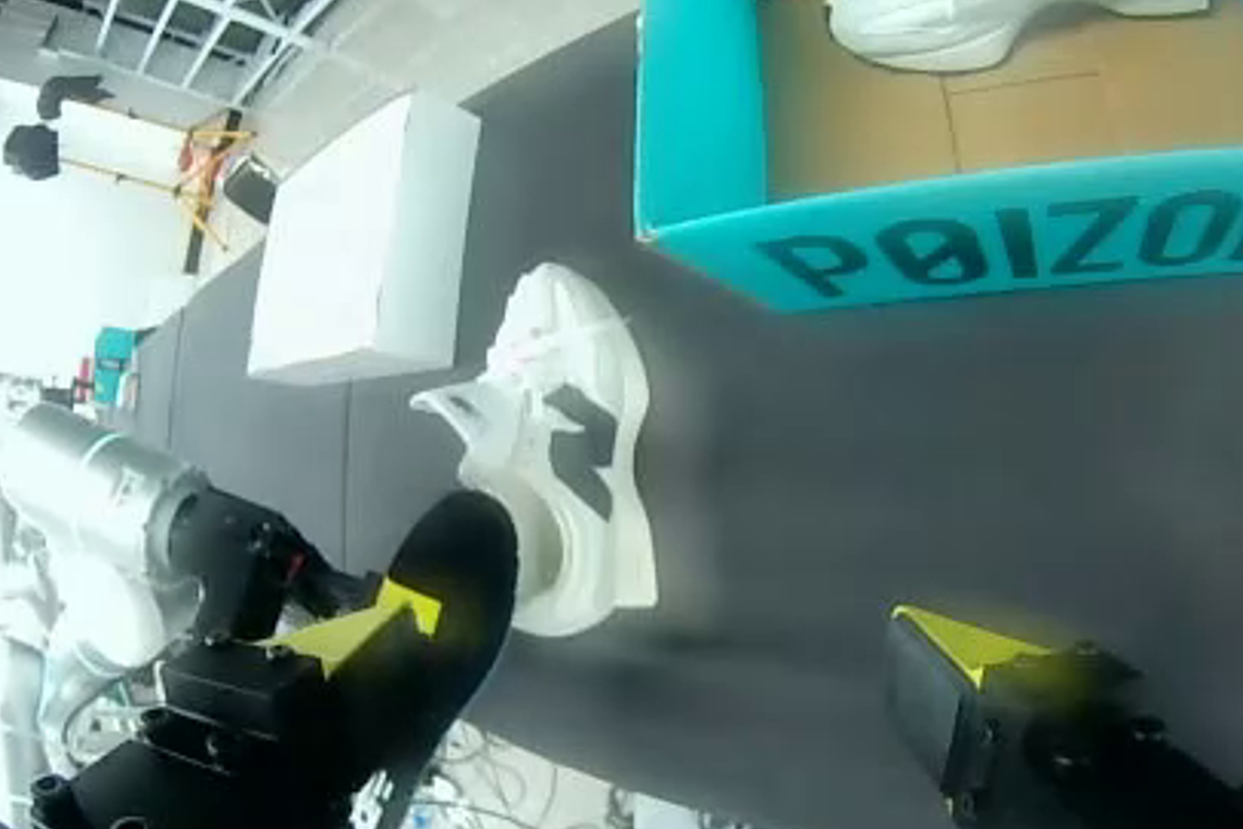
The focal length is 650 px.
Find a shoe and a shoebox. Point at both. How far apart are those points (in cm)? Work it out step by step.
Shoe: pixel (549, 423), depth ≈ 44.5 cm
Shoebox: pixel (776, 178), depth ≈ 44.3 cm
Difference across the image ≈ 23.7 cm
Depth difference = 44.5 − 44.3 = 0.2 cm
Straight-line distance = √(difference across the image² + depth difference²) = √(23.7² + 0.2²) = 23.7 cm
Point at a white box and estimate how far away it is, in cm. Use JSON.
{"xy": [365, 237], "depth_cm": 60.4}
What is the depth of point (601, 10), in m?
1.804
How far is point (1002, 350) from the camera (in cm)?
34.9
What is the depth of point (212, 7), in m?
2.821
